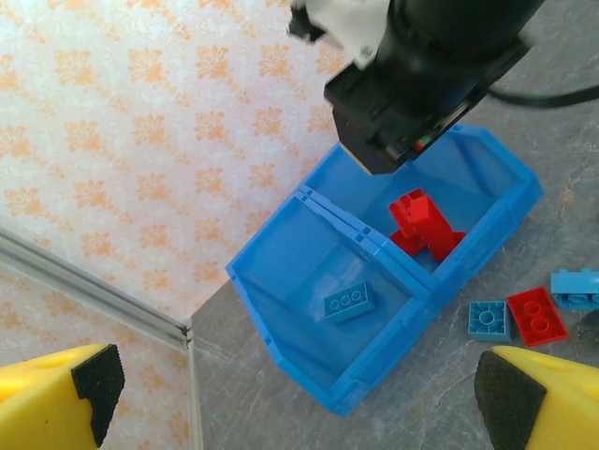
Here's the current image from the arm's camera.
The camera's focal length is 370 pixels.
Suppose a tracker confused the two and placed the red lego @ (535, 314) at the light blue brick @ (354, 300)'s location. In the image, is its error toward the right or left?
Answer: left
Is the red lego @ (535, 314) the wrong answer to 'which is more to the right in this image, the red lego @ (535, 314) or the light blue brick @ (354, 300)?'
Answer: no
